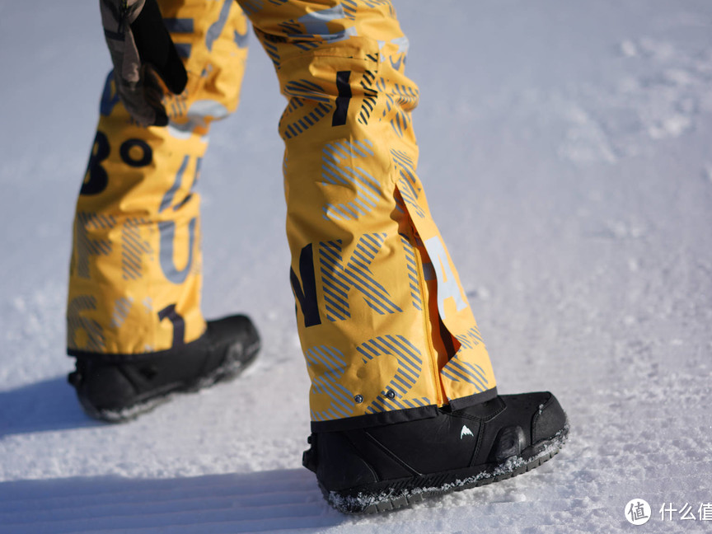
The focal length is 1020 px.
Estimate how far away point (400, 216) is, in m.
1.208
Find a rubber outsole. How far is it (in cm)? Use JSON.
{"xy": [441, 480], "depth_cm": 118.6}
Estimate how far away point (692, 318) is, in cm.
154.4
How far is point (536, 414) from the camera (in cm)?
122.2
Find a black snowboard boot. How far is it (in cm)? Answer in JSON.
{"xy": [435, 452], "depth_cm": 117.3}
